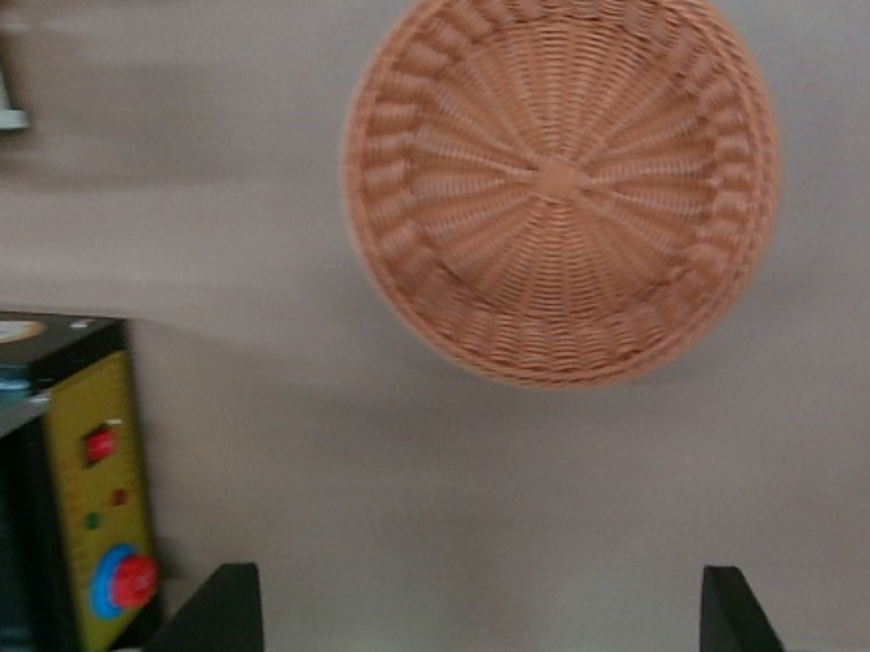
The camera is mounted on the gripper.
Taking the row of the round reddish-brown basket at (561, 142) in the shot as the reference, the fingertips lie below it.
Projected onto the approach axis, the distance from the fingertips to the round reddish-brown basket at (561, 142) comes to 15.7 in.
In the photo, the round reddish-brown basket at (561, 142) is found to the right of the gripper.
